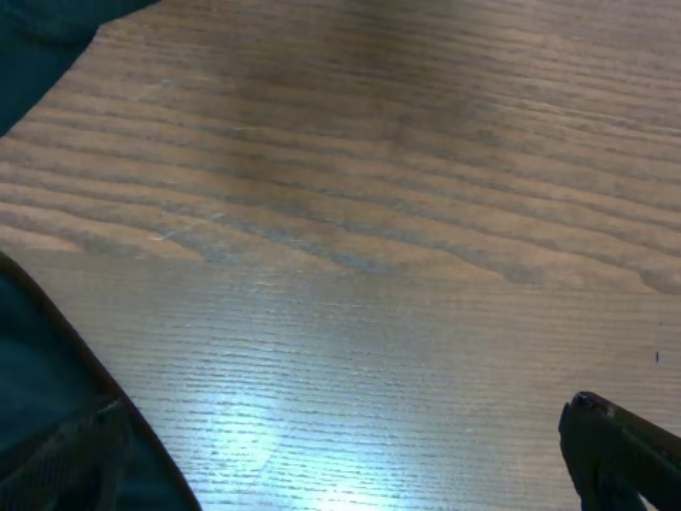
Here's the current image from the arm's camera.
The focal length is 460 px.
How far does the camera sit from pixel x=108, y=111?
I'd say 23.2 cm.
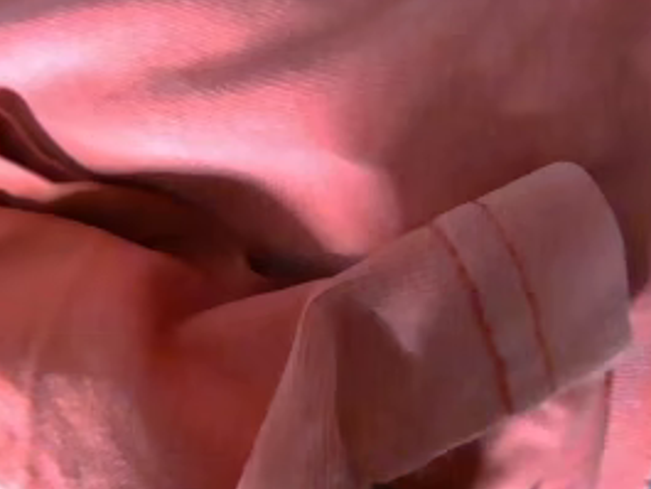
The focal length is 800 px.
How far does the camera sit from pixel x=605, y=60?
I'd say 13.8 cm.
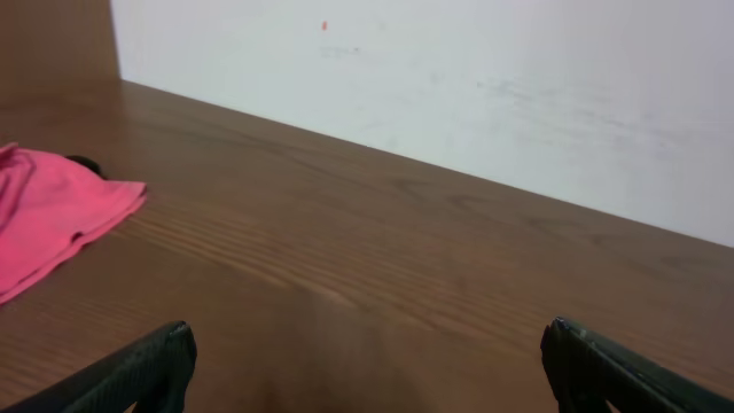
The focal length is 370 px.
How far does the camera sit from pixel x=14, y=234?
I'd say 30.2 cm.
